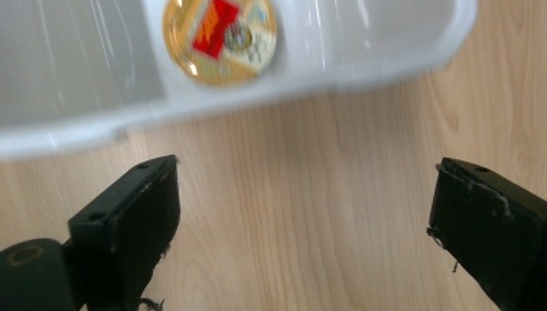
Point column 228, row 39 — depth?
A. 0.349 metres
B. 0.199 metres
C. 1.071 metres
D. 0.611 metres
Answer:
B
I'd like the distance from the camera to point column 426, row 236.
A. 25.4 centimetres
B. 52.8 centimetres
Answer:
A
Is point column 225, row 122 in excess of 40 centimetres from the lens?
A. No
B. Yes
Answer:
A
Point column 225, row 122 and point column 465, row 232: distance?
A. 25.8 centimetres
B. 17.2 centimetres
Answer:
B
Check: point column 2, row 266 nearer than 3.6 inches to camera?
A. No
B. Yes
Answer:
B
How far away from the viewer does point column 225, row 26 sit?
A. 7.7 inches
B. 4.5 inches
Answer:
A
